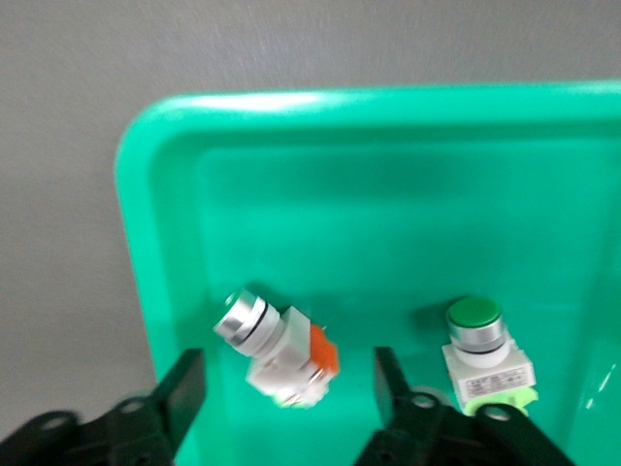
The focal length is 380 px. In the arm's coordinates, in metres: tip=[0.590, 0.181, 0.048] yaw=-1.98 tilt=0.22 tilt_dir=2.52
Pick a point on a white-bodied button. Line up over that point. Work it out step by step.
White-bodied button: pixel (277, 349)
Spot straight below the gripper: (293, 358)
Error right in the image ≈ -0.008 m
Error up in the image ≈ 0.002 m
Image right, in the arm's axes = (cos(yaw), sin(yaw)) = (cos(-1.98), sin(-1.98)) = (-0.398, -0.917)
Image up, in the arm's axes = (-sin(yaw), cos(yaw)) = (0.917, -0.398)
Move = error right × image right + error up × image up = -0.008 × (-0.398, -0.917) + 0.002 × (0.917, -0.398) = (0.005, 0.007) m
Target = tip + move = (0.590, 0.181) + (0.005, 0.007) = (0.595, 0.188) m
Distance to move = √(0.005² + 0.007²) = 0.009 m
Lined up before the move (within 0.02 m)? 0.009 < 0.02, so yes
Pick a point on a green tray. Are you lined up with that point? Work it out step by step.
Green tray: pixel (388, 183)
Spot straight below the gripper: (293, 358)
Error right in the image ≈ 0.047 m
Error up in the image ≈ 0.077 m
Image right, in the arm's axes = (cos(yaw), sin(yaw)) = (cos(-1.98), sin(-1.98)) = (-0.398, -0.917)
Image up, in the arm's axes = (-sin(yaw), cos(yaw)) = (0.917, -0.398)
Move = error right × image right + error up × image up = 0.047 × (-0.398, -0.917) + 0.077 × (0.917, -0.398) = (0.052, -0.074) m
Target = tip + move = (0.590, 0.181) + (0.052, -0.074) = (0.642, 0.107) m
Distance to move = √(0.052² + (-0.074)²) = 0.090 m
Lined up (within 0.02 m)? 0.090 ≥ 0.02, so no
